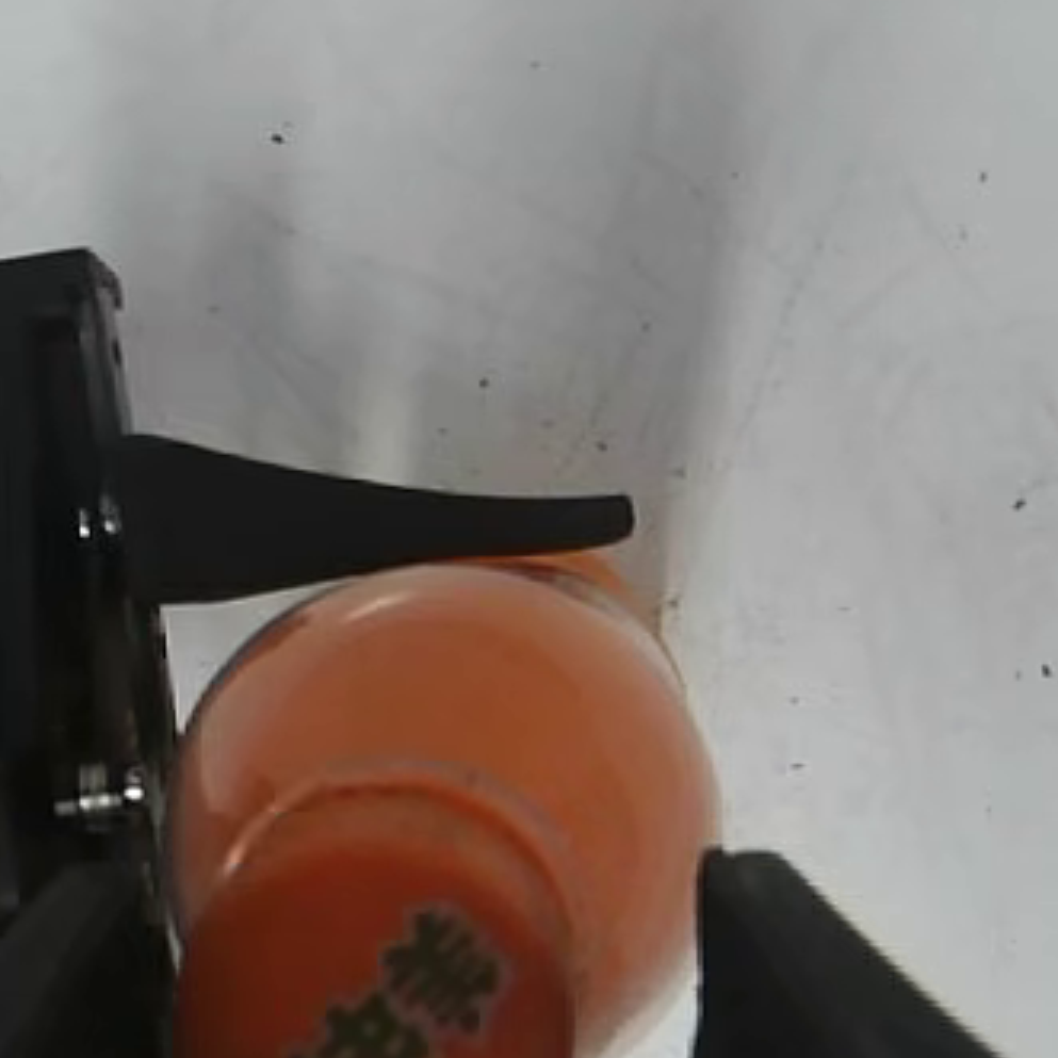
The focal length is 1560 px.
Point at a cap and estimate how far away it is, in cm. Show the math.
Pixel: (375, 979)
Edge pixels: (180, 1005), (573, 1005)
Size in the image = 573 - 180 = 393 px
True size ≈ 2.7 cm
Distance from the camera = focal length × true size / size in the image = 1560 × 2.7 / 393 = 10.7 cm
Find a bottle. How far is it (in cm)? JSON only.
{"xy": [445, 803], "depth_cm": 11.3}
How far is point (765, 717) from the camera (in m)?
0.338
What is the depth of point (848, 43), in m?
0.321
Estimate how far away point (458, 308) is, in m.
0.338
